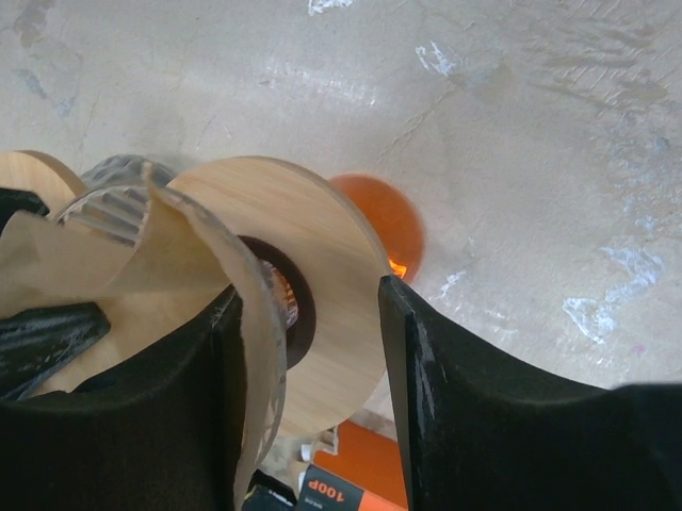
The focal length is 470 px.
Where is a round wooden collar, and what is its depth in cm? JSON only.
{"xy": [281, 208], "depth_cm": 16.9}
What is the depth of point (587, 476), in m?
0.041
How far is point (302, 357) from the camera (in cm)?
18.2
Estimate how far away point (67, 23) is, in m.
0.365
